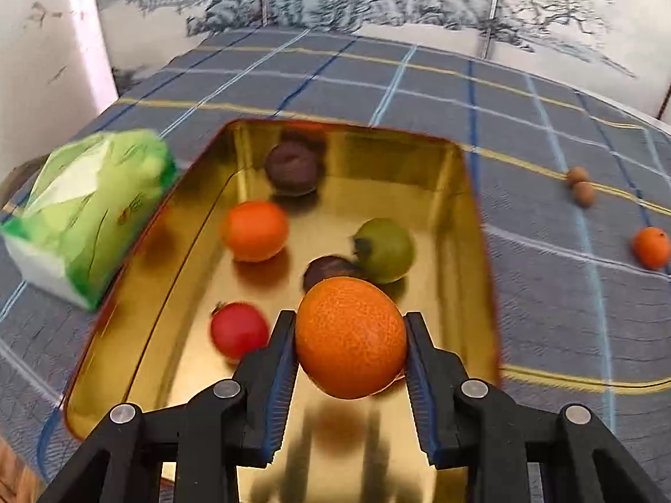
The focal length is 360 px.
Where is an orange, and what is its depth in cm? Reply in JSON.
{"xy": [352, 345], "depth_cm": 9.4}
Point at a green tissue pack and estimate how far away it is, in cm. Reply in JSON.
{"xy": [99, 189], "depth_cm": 17.6}
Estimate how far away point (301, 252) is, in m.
0.23
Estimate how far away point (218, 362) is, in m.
0.17
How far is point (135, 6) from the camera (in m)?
0.63
